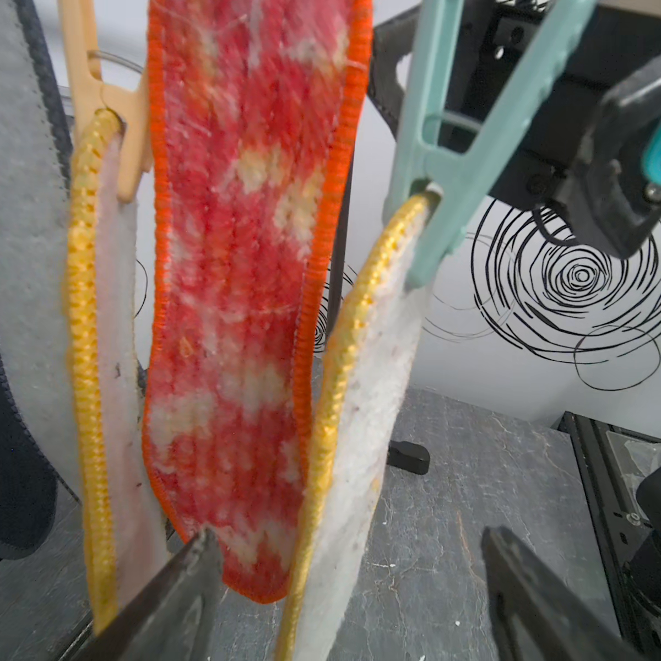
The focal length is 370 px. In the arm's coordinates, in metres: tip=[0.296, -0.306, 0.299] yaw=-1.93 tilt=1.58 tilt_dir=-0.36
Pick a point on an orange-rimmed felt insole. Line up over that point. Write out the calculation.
Orange-rimmed felt insole: at (257, 67)
Where the gripper would land: below the image
Error right in the image ~ -0.034 m
Error up in the image ~ 0.051 m
Image right, in the arm's axes = (cos(yaw), sin(yaw)) = (cos(-1.93), sin(-1.93)) = (-0.352, -0.936)
Image up, in the arm's axes = (-sin(yaw), cos(yaw)) = (0.936, -0.352)
Move = error right * image right + error up * image up = -0.034 * (-0.352, -0.936) + 0.051 * (0.936, -0.352) = (0.060, 0.014) m
Target = tip + move = (0.296, -0.306) + (0.060, 0.014) = (0.356, -0.292) m
Distance to move = sqrt(0.060**2 + 0.014**2) = 0.062 m
Already lined up (within 0.02 m)? 0.062 >= 0.02, so no
